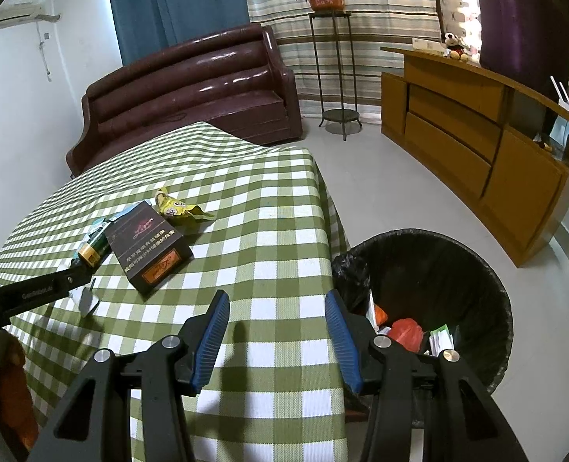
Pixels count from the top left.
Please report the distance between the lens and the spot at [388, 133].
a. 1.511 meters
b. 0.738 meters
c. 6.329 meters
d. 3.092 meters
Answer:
a
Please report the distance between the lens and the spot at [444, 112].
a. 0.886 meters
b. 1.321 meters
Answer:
a
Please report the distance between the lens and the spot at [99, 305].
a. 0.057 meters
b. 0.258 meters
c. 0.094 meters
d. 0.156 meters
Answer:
d
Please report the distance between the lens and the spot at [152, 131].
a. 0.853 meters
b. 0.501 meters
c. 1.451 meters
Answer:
c
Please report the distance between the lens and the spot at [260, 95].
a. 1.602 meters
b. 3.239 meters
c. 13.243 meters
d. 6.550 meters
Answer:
a
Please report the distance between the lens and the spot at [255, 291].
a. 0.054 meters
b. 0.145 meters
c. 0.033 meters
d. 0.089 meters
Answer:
b
